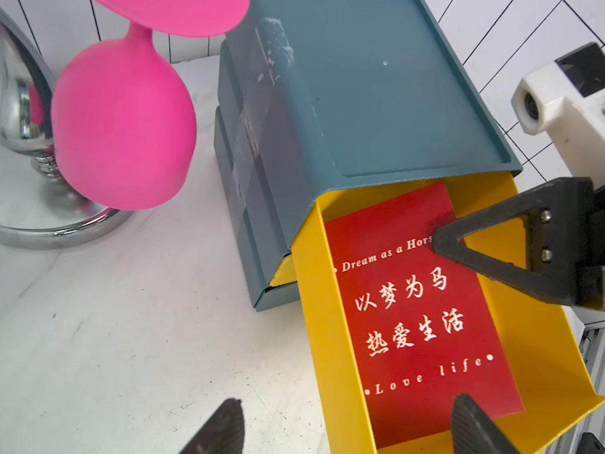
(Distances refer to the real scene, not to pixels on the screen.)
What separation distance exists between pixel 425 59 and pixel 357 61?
73 mm

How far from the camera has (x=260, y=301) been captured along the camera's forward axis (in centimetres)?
31.7

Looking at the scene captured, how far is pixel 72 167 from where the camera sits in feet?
0.71

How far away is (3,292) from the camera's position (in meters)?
0.29

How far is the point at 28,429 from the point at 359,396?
0.878 ft

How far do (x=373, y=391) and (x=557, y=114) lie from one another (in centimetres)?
20.1

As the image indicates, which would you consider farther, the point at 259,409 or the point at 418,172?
the point at 259,409

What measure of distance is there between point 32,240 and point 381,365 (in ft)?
1.04

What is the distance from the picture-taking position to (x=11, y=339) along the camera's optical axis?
0.28 m

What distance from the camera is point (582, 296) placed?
14.6 cm

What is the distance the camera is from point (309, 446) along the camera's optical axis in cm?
30.5

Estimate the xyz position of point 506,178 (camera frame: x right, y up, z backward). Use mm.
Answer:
(164, 36, -235)

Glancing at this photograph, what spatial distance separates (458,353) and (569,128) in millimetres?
146

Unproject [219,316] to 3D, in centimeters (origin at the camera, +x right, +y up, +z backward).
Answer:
(-8.2, -8.6, -33.3)

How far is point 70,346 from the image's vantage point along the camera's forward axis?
0.29 meters

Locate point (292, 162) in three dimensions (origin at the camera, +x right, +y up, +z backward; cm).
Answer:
(-0.4, 3.4, -18.0)

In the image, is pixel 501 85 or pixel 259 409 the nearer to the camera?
pixel 259 409

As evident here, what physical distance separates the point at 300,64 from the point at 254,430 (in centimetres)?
29.4

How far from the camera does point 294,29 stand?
0.668ft

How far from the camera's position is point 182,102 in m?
0.20

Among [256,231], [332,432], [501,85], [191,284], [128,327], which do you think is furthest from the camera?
[501,85]

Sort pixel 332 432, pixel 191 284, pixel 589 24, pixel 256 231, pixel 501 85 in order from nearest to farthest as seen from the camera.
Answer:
pixel 332 432
pixel 256 231
pixel 191 284
pixel 589 24
pixel 501 85
